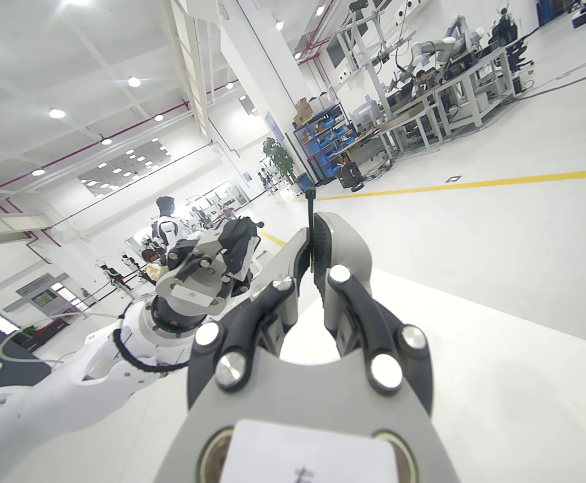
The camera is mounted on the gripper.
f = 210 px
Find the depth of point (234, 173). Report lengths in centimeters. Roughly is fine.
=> Maybe 792 cm.
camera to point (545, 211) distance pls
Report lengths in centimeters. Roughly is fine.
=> Roughly 128 cm.
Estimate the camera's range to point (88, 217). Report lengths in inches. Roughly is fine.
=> About 257 in.
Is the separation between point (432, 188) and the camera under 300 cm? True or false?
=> true
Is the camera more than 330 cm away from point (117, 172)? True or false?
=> true
